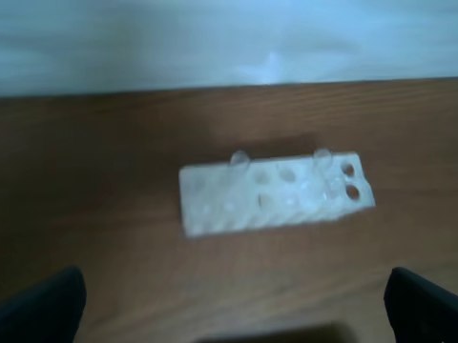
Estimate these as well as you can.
Teleop check — nudging the hand 39 centimeters forward, would it still be short of the white perforated plastic rack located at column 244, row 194?
A) Yes
B) No
Answer:
B
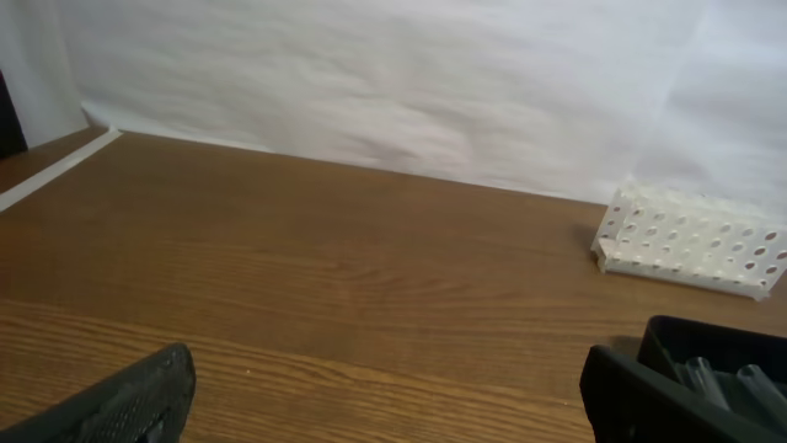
Teleop check — nudging the hand 30 centimeters forward, would it still be short of the test tube located at column 706, row 387?
A) Yes
B) No
Answer:
B
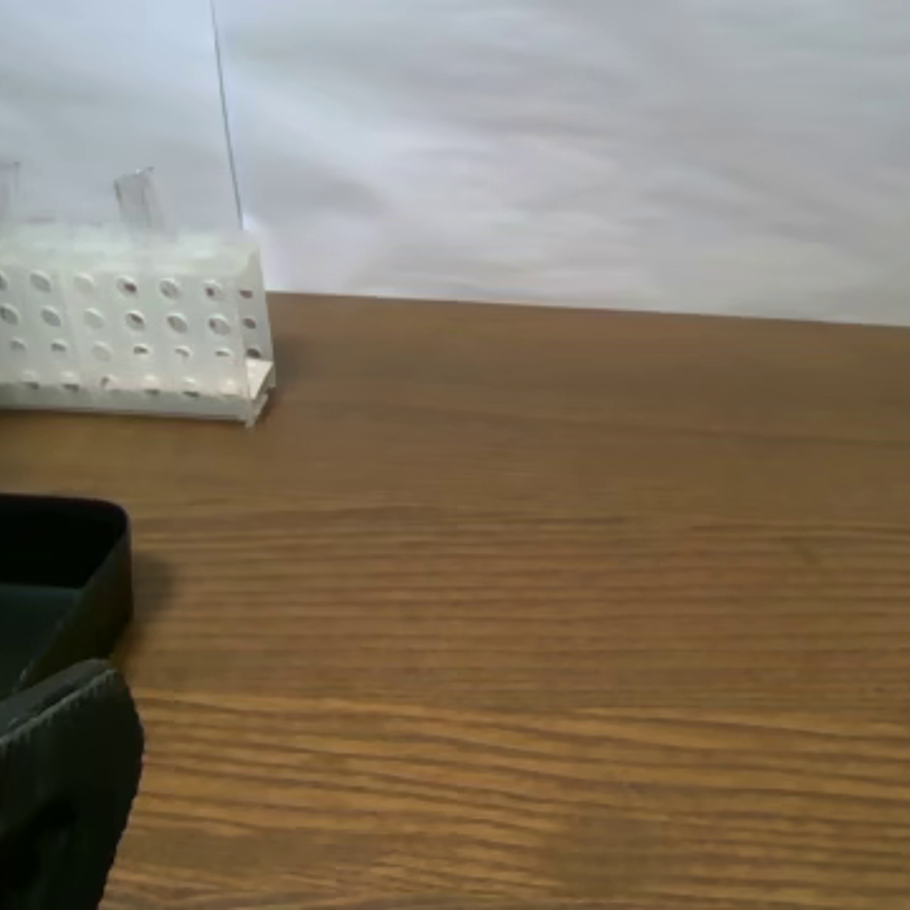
Teleop check — nudging the hand 23 centimeters forward, would it still be short of the white perforated plastic rack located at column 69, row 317?
A) No
B) Yes
Answer:
B
